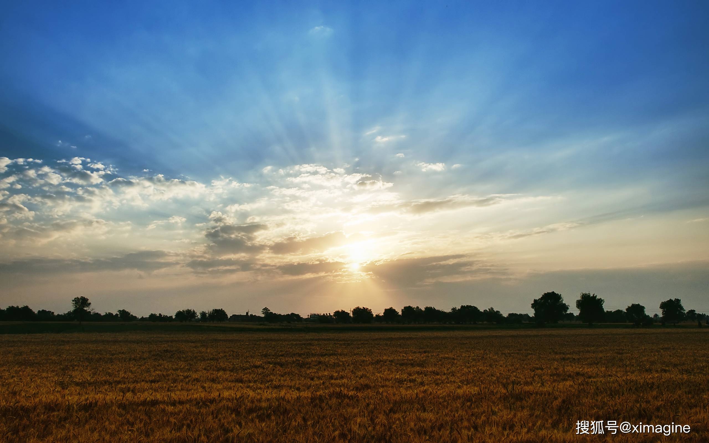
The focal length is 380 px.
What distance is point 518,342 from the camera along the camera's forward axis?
47.2 meters

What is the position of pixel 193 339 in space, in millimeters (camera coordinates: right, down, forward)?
(-23880, 17545, 56062)

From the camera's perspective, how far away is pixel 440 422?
8688mm

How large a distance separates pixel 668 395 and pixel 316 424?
11.0 m

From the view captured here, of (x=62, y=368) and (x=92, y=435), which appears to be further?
(x=62, y=368)

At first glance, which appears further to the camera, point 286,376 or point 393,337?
point 393,337

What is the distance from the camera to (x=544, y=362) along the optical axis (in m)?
24.5

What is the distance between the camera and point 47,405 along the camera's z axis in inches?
410

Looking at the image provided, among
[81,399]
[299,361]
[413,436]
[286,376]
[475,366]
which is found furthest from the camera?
[299,361]

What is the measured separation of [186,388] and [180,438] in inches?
303

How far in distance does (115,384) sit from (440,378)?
14.0 meters

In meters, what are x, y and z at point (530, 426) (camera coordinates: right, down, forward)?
(3.95, 4.60, 8.45)

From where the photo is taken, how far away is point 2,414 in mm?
9586

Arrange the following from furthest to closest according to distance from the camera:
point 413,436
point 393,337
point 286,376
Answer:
point 393,337
point 286,376
point 413,436

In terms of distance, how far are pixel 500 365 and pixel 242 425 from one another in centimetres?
1812

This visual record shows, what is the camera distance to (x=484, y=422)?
29.0 feet

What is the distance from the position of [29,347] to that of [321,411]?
4696 cm

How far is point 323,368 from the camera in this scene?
72.4 feet

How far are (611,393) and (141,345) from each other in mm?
46149

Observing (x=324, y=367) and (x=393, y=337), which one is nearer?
(x=324, y=367)

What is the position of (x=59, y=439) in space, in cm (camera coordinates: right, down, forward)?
(-601, 444, 769)

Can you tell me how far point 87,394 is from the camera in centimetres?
1278

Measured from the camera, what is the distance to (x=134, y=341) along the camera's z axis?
2016 inches
